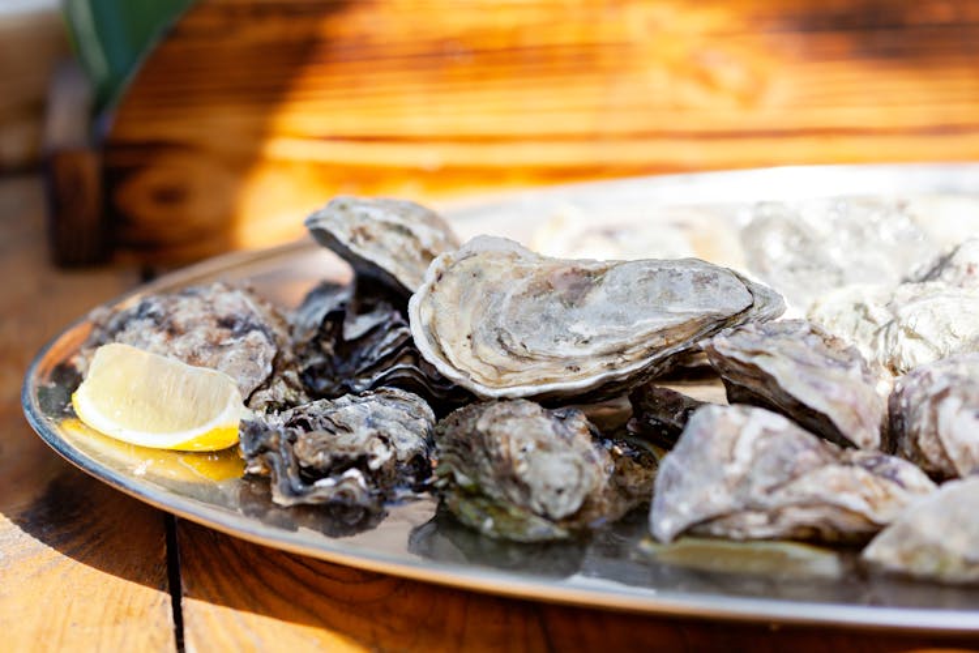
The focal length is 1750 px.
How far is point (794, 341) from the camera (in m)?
0.545
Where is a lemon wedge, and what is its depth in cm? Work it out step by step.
Position in the image: (158, 401)
Opposite edges: (81, 384), (240, 418)
Apparent size = √((240 - 81)² + (418 - 384)²) = 163 px
Real size ≈ 5.5 cm
Distance = focal length × real size / apparent size = 1750 × 5.5 / 163 = 59.0 cm
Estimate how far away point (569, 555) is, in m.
0.508
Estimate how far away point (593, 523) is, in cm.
52.5
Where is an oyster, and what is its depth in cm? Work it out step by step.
Position in the image: (571, 318)
Opposite edges: (411, 325), (782, 307)
Apparent size = √((782 - 411)² + (325 - 307)²) = 371 px
Real size ≈ 12.2 cm
Distance = focal length × real size / apparent size = 1750 × 12.2 / 371 = 57.5 cm
